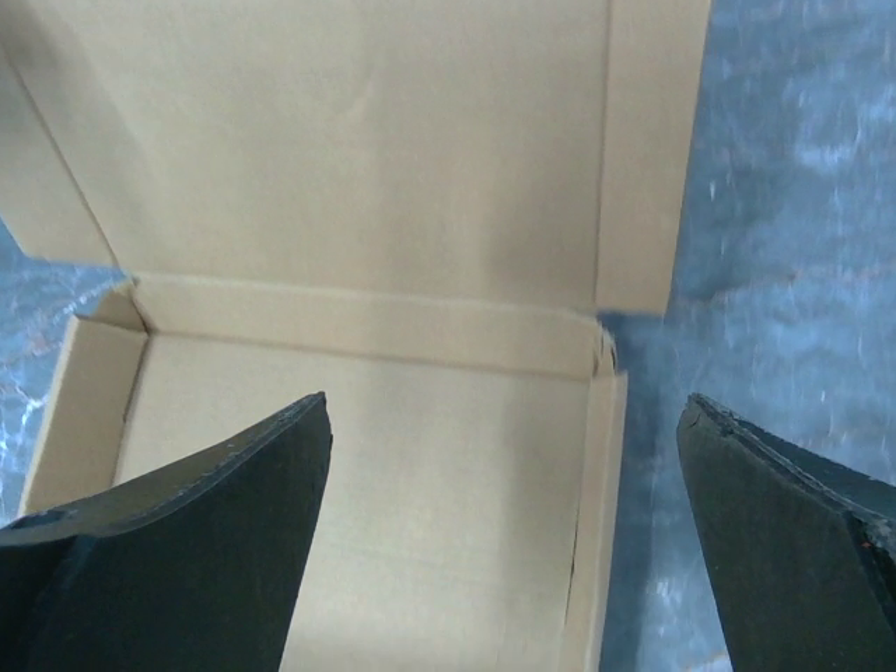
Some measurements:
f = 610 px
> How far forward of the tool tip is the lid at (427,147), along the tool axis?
72 millimeters
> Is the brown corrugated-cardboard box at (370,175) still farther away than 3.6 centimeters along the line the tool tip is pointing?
Yes
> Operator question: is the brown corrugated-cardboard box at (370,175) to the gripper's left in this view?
Yes
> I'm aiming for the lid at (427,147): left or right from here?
Left
